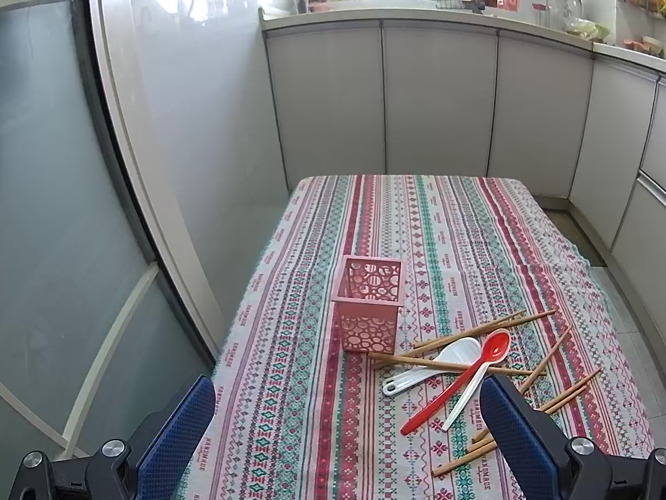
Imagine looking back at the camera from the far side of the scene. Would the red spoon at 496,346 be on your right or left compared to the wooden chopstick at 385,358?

Left.

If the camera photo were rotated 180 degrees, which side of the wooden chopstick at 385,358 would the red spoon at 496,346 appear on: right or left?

Left.

